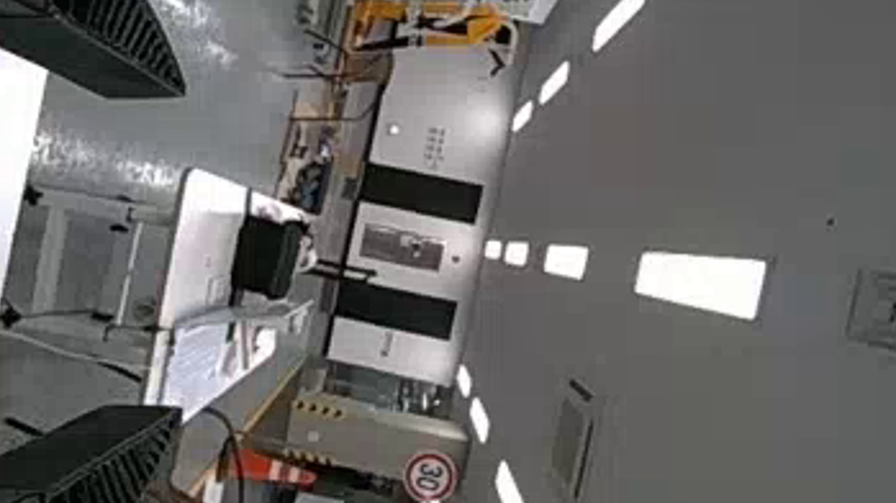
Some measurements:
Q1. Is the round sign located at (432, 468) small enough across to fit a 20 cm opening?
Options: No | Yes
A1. No

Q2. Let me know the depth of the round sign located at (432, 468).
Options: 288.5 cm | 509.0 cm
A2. 509.0 cm

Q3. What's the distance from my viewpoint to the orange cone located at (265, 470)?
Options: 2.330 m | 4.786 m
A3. 4.786 m

